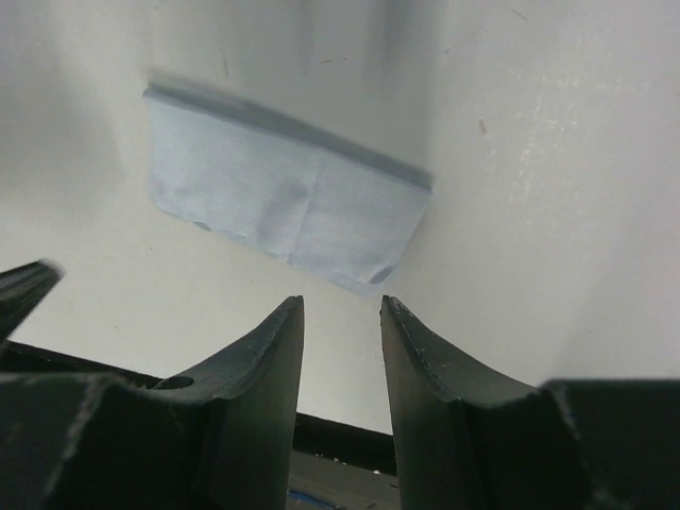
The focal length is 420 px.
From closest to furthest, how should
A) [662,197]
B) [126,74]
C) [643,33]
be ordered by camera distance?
[643,33]
[662,197]
[126,74]

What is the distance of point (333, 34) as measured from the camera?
0.540 ft

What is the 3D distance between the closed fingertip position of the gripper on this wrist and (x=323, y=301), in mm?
88

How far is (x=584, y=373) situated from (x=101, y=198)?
0.933 feet

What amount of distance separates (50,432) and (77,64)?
8.74 inches

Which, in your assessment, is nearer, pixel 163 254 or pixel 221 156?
pixel 221 156

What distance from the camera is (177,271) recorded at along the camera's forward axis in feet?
0.820

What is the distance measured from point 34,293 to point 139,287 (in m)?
0.110

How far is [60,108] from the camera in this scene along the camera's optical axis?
8.29 inches

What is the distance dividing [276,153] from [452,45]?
0.088 meters

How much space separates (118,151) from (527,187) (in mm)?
202

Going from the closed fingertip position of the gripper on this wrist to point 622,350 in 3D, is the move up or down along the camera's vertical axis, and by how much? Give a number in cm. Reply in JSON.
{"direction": "down", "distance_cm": 3.0}

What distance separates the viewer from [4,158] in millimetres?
236

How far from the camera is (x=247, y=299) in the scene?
24.9cm

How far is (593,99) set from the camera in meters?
0.156

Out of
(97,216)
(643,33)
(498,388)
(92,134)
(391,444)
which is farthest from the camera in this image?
(391,444)

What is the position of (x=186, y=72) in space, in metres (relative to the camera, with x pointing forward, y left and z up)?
(0.186, 0.072, 0.084)

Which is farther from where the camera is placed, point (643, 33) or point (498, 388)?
point (643, 33)

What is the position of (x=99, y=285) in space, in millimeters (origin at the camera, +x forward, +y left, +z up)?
(273, 163, -18)

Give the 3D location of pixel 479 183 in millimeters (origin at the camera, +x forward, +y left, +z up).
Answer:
(182, -59, 33)

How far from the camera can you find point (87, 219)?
9.65 inches

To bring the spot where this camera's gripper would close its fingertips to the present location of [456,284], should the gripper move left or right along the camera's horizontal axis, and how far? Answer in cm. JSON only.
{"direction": "right", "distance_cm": 5.8}

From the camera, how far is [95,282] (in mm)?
272

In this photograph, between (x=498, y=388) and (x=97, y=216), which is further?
(x=97, y=216)

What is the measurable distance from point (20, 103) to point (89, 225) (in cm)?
7.1

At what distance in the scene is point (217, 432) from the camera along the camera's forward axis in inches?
2.04

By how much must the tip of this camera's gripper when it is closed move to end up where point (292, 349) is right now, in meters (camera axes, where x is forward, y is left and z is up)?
(-0.030, 0.014, -0.009)
